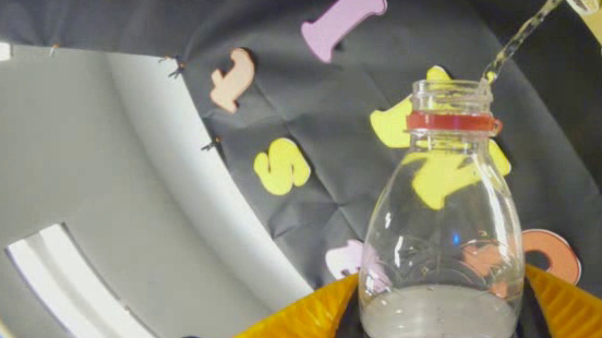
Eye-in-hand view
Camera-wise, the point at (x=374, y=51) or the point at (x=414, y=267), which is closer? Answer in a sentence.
Between the point at (x=374, y=51) and the point at (x=414, y=267), the one that comes first in depth is the point at (x=414, y=267).
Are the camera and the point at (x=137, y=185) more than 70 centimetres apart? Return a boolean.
True
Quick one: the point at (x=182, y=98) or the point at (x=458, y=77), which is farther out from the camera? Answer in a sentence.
Given the point at (x=458, y=77) and the point at (x=182, y=98), the farther one from the lens is the point at (x=182, y=98).
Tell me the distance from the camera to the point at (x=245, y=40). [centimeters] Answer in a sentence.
The picture puts the point at (x=245, y=40) at a depth of 119 centimetres.
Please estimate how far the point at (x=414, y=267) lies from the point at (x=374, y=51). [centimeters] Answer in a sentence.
The direct distance between the point at (x=414, y=267) and the point at (x=374, y=51) works out to 89 centimetres.
